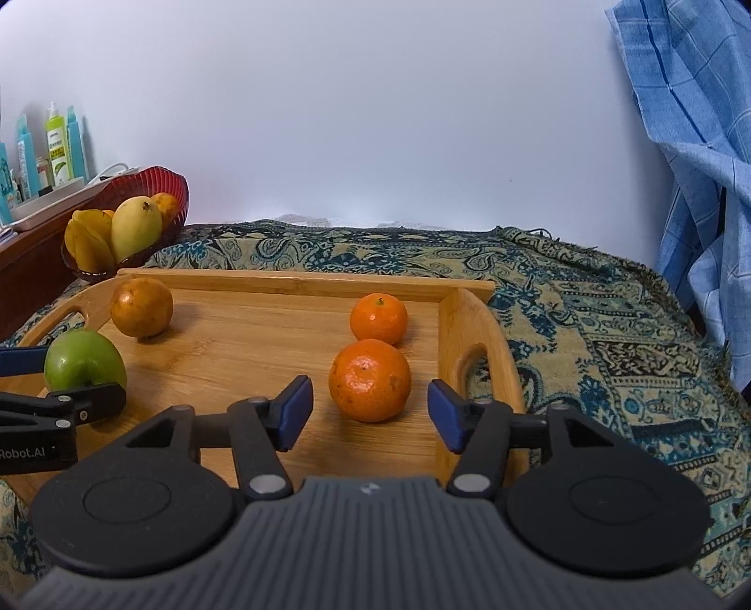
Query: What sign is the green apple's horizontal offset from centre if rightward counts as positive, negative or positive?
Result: negative
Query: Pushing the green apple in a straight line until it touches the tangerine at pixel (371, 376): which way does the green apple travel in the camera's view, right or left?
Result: right
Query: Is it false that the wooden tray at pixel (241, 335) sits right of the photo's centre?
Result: yes
